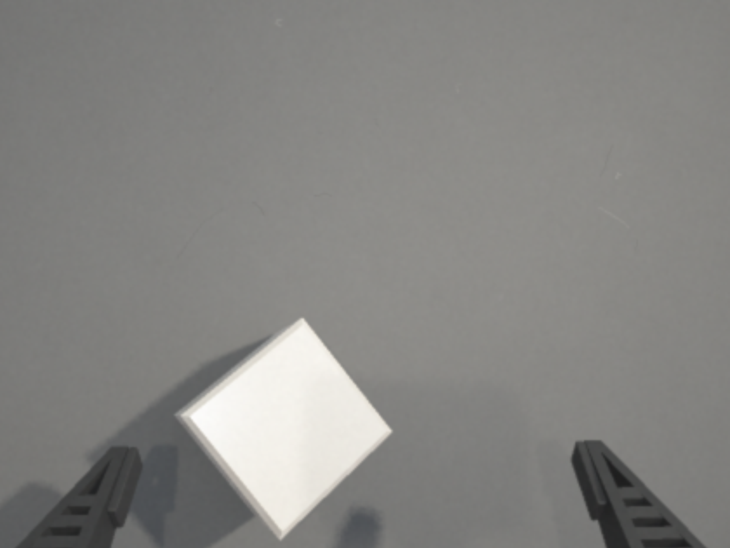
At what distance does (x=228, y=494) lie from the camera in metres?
0.175

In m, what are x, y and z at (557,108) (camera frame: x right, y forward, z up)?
(0.072, 0.238, 0.062)

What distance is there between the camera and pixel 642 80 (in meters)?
0.255

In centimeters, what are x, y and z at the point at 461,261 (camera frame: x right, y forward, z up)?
(3.2, 21.2, 0.4)

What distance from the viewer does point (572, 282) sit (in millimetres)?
225

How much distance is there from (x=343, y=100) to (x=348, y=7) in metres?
0.035

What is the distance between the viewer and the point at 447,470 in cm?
19.6

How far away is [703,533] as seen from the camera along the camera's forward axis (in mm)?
221

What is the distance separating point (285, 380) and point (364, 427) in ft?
0.073

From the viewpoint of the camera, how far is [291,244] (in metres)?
0.195

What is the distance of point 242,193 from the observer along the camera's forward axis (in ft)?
0.632

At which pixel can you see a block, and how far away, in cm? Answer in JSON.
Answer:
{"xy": [284, 427], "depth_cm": 14.8}

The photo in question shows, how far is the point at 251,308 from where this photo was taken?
187mm
